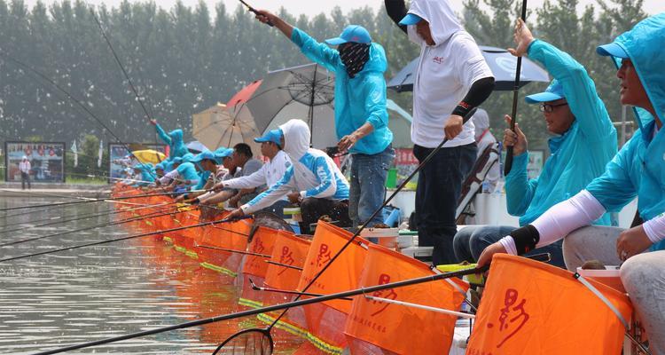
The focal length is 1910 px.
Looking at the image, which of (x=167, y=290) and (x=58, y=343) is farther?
(x=167, y=290)

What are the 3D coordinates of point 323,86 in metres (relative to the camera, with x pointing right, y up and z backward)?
(-0.14, 1.34, -28.06)

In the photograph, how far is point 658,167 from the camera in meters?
6.76

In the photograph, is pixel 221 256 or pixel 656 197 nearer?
pixel 656 197

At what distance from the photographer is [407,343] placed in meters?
7.88

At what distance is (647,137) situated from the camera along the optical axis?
23.0 ft

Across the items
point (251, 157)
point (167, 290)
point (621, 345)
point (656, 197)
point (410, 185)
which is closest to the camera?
point (621, 345)

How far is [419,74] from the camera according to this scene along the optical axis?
11604 millimetres

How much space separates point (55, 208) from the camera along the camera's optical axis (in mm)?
60058

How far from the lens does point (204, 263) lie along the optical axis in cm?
2002

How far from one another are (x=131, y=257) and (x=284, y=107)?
24.6 ft

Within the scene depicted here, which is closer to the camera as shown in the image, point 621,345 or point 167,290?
point 621,345

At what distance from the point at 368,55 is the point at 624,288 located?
860cm

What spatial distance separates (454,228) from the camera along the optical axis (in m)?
11.1

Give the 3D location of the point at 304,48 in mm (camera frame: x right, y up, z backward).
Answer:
(-219, 1012, -14947)

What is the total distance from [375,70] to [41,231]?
21.1m

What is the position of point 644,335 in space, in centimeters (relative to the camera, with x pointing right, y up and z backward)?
(97, -49, -595)

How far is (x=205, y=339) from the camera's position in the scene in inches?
431

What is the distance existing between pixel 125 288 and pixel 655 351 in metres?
10.9

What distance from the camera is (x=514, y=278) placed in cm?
617

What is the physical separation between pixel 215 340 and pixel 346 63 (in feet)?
13.6

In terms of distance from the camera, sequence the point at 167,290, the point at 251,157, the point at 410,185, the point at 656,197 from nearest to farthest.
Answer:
the point at 656,197
the point at 167,290
the point at 251,157
the point at 410,185

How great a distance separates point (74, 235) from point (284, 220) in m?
16.9
